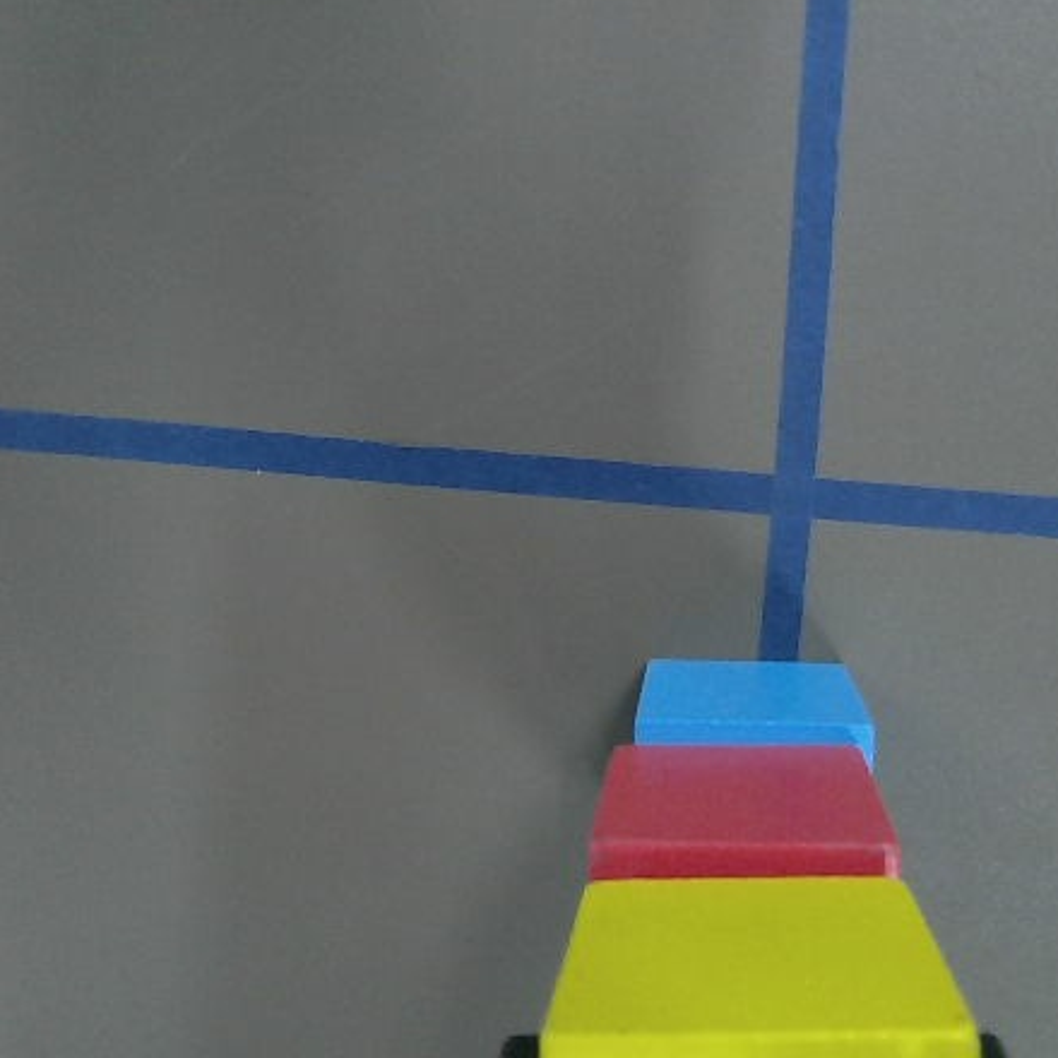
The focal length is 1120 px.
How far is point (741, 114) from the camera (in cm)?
26.5
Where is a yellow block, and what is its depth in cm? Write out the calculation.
Position in the image: (710, 967)
Opposite edges: (563, 967), (946, 967)
Span in the image = 946 - 563 = 383 px
Actual span ~ 5.2 cm
Depth = focal length * actual span / span in the image = 1120 * 5.2 / 383 = 15.2 cm
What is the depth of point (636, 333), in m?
0.271
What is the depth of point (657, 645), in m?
0.279
